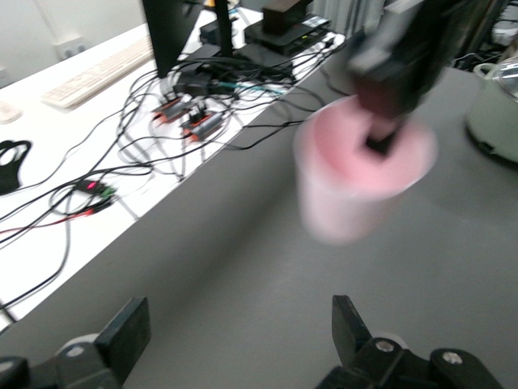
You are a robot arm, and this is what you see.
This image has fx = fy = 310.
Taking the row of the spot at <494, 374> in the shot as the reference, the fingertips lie above it.
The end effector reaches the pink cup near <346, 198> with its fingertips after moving 3.8 in right, 1.9 in up and 6.3 in forward.
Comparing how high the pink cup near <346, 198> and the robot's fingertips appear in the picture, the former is higher.
